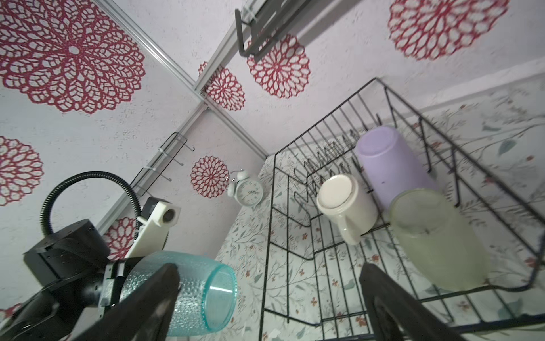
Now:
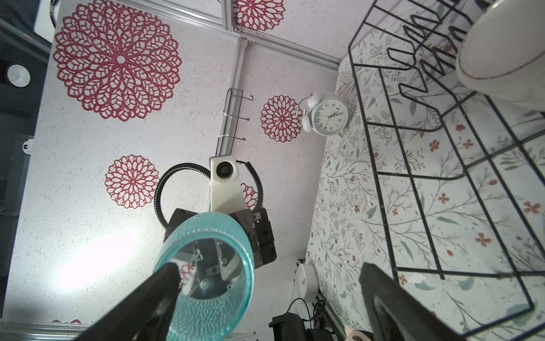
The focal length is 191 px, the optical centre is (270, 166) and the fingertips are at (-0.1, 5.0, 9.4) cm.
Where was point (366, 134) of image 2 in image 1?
[270, 215]
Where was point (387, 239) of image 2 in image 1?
[263, 301]
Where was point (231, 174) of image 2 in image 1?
[171, 221]
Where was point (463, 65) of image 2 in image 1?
[319, 196]
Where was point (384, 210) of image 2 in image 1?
[266, 276]
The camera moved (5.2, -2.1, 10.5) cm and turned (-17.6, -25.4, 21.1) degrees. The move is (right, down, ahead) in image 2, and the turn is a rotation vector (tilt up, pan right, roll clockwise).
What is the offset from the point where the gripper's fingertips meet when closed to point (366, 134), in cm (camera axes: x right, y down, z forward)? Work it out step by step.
Match in image 1: (270, 215)
Lens distortion: small
With the camera's turn undone = (270, 215) rotated by (17.6, 25.4, -21.1) degrees = (367, 137)
Disparity in y = 137 - 134 = 3 px, too small to triangulate
Depth ≈ 29.2 cm
Right of the camera ≈ 14.7 cm
Down from the camera ≈ -4.6 cm
Offset = (right, down, depth) - fingertips = (14.7, -4.6, 29.2) - (-0.1, 5.0, 9.4) = (14.8, -9.6, 19.8) cm
Between the fingers? no
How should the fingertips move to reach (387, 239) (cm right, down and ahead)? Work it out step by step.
Match in image 1: (263, 301)
Lens distortion: small, but non-square pixels can throw off triangulation
Depth ≈ 21.9 cm
Right of the camera ≈ 13.5 cm
Down from the camera ≈ 7.9 cm
Offset = (right, down, depth) - fingertips = (13.5, 7.9, 21.9) - (-0.1, 5.0, 9.4) = (13.6, 2.9, 12.5) cm
Between the fingers? no
